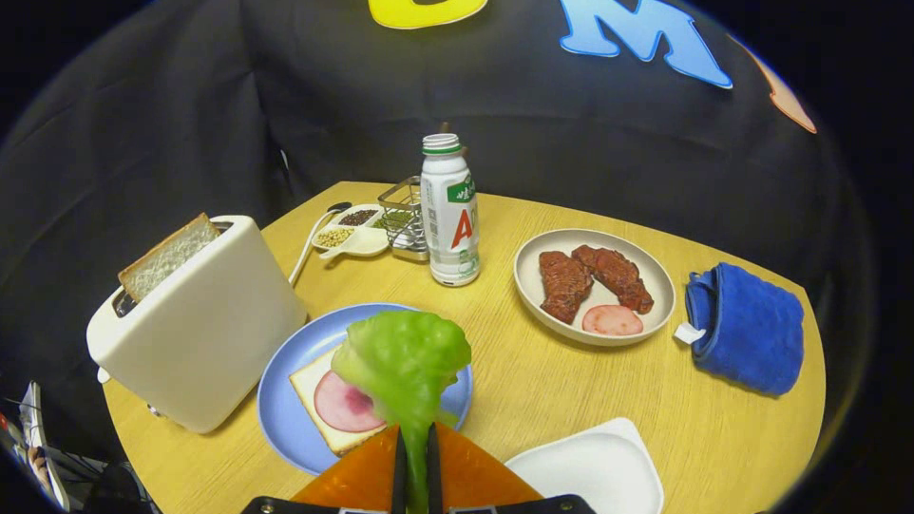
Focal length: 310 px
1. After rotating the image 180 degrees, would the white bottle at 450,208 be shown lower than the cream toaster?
Yes.
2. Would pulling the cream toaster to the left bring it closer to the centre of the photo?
No.
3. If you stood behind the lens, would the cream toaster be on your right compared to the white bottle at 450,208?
No.
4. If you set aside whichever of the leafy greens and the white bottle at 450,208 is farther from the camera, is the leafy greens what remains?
Yes.
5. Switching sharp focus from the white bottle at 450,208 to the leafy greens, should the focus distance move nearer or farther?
Nearer.
